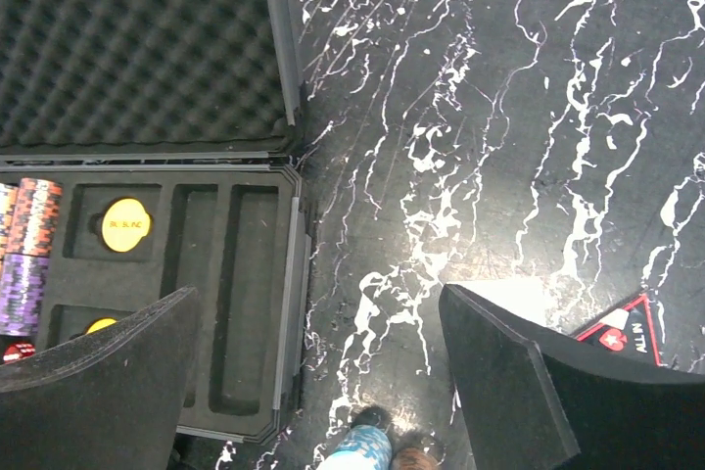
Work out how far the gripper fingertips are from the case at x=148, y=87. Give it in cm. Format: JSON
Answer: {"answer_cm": 27.6}
